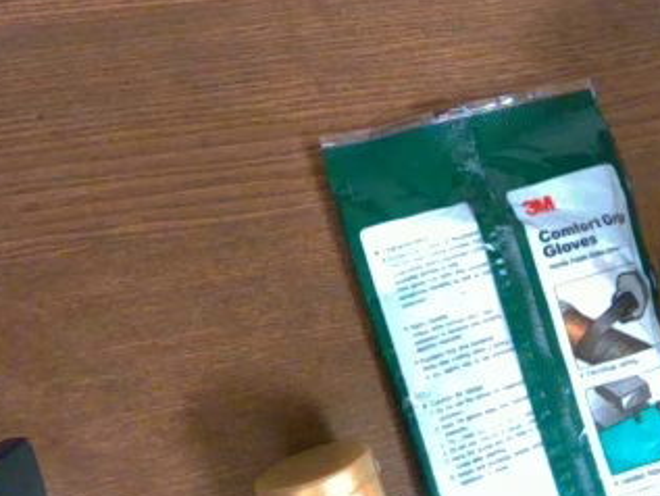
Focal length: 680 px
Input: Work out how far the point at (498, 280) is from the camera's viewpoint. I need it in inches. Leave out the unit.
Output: 11.7
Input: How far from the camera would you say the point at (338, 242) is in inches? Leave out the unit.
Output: 12.2
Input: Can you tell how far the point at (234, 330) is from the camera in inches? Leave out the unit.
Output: 11.8
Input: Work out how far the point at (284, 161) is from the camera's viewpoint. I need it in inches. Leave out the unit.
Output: 12.3
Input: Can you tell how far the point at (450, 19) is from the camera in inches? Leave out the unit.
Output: 12.9
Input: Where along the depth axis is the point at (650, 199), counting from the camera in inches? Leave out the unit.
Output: 12.8
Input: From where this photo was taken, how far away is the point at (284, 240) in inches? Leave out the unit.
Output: 12.1
